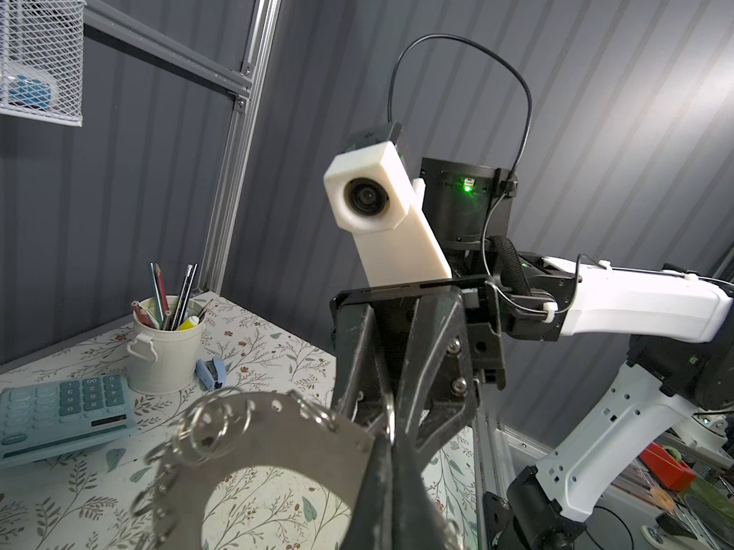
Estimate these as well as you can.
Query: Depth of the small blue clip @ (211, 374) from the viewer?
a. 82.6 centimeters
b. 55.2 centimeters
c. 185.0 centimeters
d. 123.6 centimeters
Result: b
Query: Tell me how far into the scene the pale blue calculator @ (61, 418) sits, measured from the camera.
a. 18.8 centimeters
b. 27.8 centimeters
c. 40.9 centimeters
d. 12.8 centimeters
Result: c
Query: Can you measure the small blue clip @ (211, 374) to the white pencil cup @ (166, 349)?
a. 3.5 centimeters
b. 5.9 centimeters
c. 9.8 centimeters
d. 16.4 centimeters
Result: c
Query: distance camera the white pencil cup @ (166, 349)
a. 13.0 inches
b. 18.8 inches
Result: b
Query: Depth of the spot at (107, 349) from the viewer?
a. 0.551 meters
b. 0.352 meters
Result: a
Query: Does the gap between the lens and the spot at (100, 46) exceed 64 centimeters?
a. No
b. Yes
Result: a
